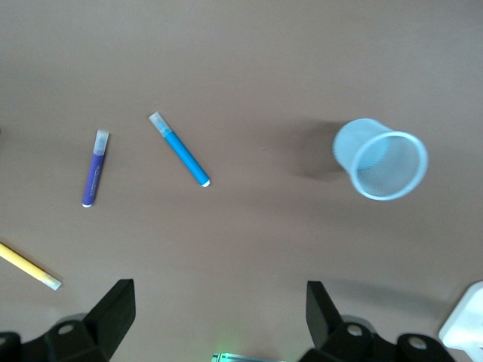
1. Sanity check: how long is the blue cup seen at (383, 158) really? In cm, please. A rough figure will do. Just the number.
12
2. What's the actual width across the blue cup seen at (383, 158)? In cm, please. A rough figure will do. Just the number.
9
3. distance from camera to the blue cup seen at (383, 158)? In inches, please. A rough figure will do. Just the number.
17
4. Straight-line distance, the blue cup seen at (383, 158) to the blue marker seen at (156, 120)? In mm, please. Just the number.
342
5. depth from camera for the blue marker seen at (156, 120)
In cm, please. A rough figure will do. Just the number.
42
